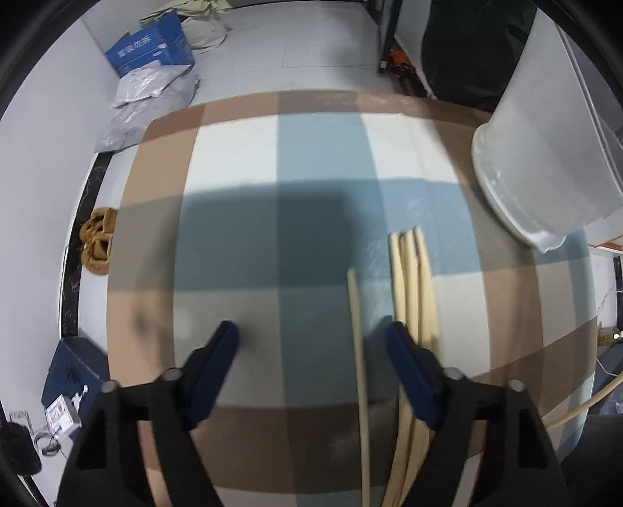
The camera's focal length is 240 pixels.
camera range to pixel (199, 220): 13.2cm.
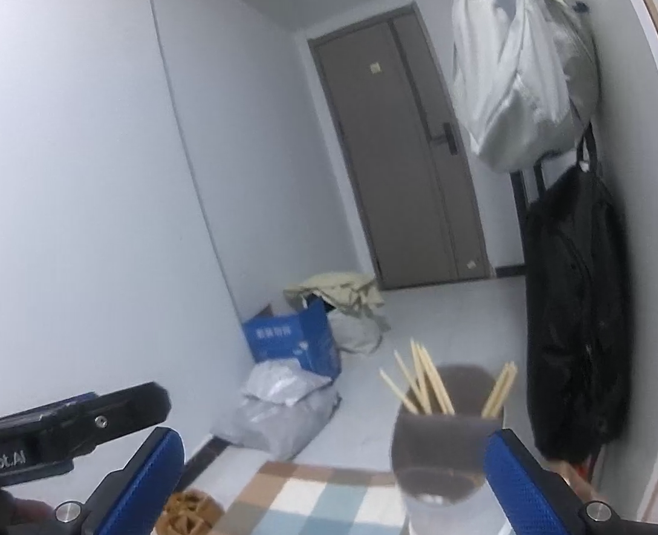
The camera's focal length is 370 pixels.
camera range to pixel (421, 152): 242.9cm.
